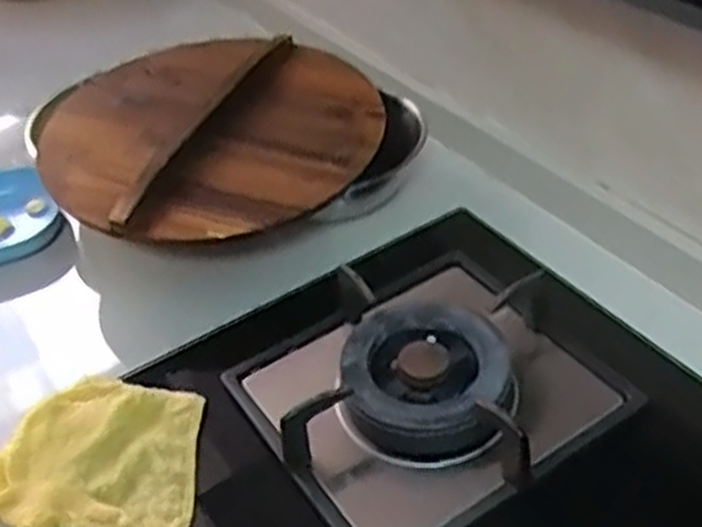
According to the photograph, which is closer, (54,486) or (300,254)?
(54,486)

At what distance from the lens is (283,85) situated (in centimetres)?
87.1

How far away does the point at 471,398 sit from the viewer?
1.984 feet

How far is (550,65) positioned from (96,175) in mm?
432

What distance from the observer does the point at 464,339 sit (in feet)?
2.143

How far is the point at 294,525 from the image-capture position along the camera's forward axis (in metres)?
1.574

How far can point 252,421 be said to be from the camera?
708 mm

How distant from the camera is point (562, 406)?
0.688 metres

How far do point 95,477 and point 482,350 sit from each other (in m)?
0.300

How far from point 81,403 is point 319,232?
310mm

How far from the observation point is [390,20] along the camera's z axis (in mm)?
945

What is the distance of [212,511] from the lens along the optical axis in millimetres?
1577

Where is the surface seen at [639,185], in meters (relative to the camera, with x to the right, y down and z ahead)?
(0.249, -0.067, 0.732)

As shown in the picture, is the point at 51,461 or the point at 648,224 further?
the point at 648,224

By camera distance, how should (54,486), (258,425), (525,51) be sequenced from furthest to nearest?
(525,51)
(258,425)
(54,486)

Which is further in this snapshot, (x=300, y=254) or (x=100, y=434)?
(x=300, y=254)

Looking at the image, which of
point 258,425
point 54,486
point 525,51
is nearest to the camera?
point 54,486

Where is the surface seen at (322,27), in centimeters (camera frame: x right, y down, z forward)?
(-3.4, -28.4, 101.9)

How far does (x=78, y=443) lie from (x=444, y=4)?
0.553 meters

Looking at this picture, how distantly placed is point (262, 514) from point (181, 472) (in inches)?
39.28

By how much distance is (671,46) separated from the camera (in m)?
0.642

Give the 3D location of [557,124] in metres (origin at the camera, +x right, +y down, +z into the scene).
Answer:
(0.192, -0.129, 0.789)

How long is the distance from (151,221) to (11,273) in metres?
0.240
